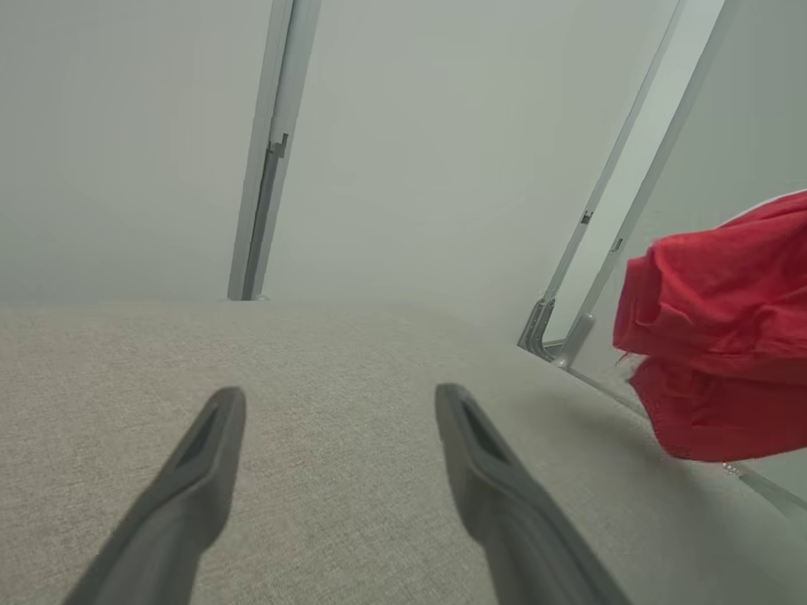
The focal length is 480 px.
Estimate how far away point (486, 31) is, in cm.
81.2
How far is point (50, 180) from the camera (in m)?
0.547
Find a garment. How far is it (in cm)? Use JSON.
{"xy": [753, 307], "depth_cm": 30.5}
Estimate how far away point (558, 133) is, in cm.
105.4
